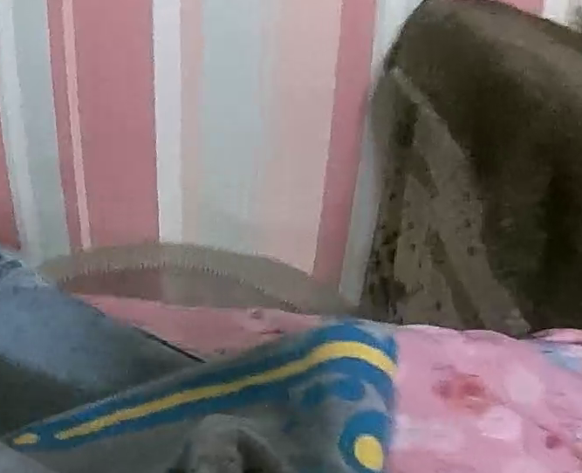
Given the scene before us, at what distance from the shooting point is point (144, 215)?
79.2 cm

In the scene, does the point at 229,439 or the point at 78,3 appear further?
the point at 78,3

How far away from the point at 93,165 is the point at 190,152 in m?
0.146

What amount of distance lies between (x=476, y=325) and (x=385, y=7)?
0.430m

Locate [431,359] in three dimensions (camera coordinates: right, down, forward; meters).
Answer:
(0.079, 0.065, 0.285)

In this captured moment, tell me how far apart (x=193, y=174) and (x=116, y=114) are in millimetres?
140

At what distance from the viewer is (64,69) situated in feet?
2.236

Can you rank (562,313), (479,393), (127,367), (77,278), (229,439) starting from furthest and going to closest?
1. (77,278)
2. (562,313)
3. (479,393)
4. (127,367)
5. (229,439)

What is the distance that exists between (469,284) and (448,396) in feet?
0.766

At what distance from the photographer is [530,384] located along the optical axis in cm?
27.4

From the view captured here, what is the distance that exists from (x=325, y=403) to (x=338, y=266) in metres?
0.692

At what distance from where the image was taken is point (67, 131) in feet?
2.375

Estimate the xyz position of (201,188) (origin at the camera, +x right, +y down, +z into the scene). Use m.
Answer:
(-0.128, -0.072, 0.775)

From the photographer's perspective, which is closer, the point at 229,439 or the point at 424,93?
the point at 229,439

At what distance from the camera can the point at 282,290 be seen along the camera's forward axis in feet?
2.416

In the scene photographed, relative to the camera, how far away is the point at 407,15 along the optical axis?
664 millimetres

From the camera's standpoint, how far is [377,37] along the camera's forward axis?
678 millimetres

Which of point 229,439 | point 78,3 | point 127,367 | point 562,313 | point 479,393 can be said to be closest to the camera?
point 229,439

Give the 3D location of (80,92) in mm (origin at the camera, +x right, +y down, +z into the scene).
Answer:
(-284, -213, 699)

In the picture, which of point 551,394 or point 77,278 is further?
point 77,278

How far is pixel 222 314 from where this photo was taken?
0.314 metres

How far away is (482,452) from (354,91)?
567 millimetres

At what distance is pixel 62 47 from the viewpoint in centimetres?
66.6
